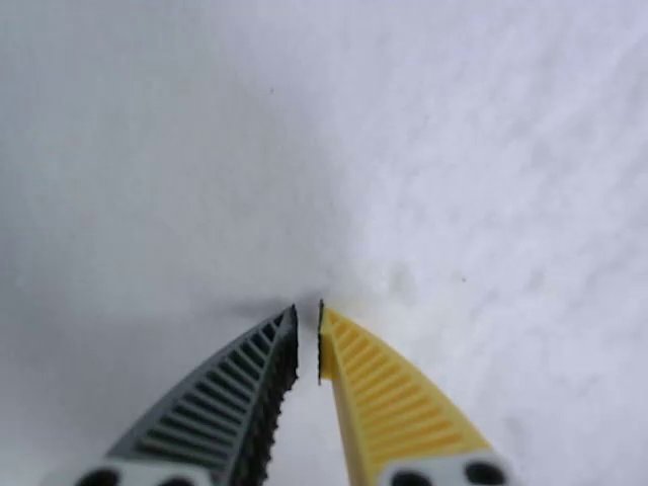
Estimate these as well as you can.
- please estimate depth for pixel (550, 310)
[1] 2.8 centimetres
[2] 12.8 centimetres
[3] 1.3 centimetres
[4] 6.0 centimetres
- [2]
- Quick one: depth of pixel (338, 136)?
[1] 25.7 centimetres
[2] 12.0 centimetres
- [2]
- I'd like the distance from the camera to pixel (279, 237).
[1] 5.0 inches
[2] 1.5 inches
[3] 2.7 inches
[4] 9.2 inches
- [1]
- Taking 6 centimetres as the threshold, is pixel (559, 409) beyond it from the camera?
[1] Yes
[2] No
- [1]
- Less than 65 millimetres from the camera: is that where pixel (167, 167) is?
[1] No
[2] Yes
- [1]
